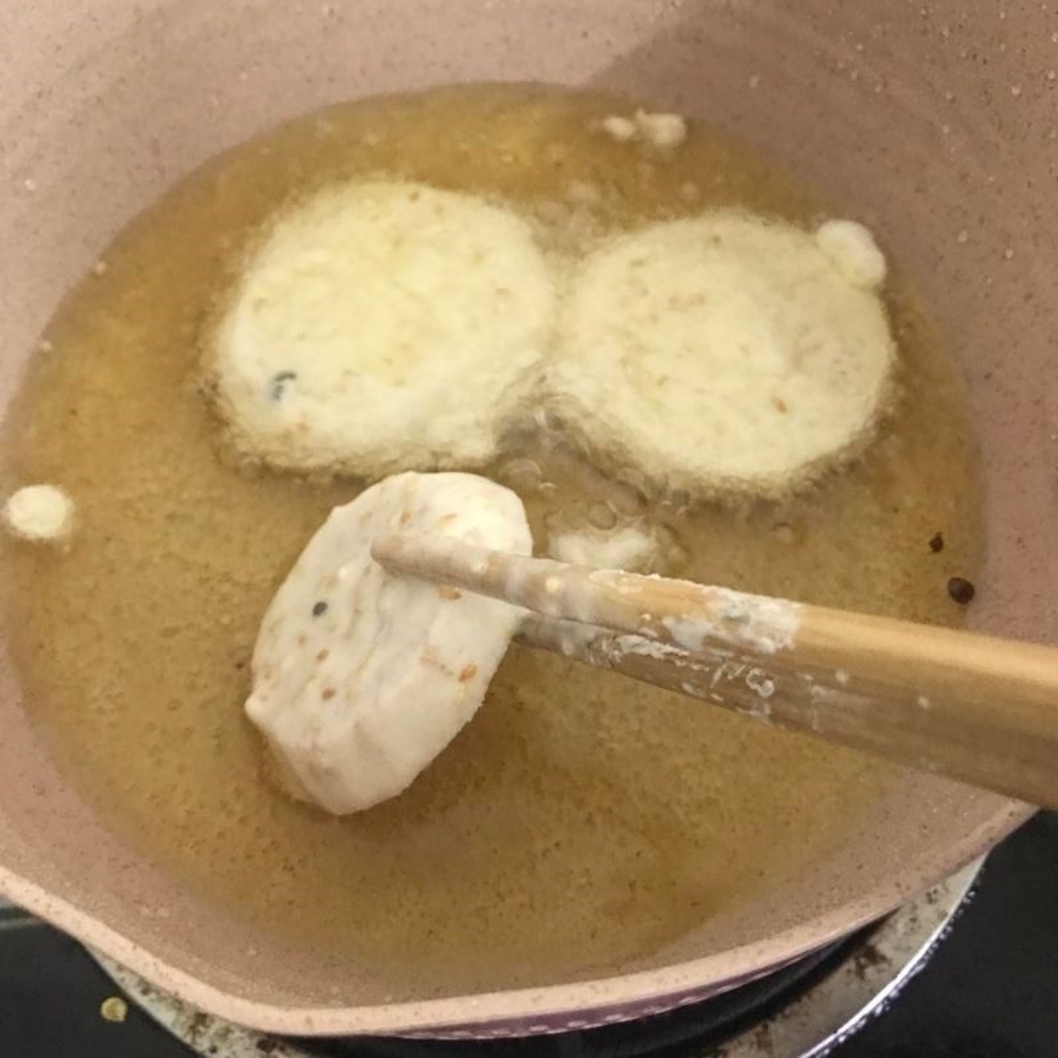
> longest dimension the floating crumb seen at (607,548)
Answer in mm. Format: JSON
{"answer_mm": 17}
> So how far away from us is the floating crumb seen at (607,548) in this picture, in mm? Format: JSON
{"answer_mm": 289}
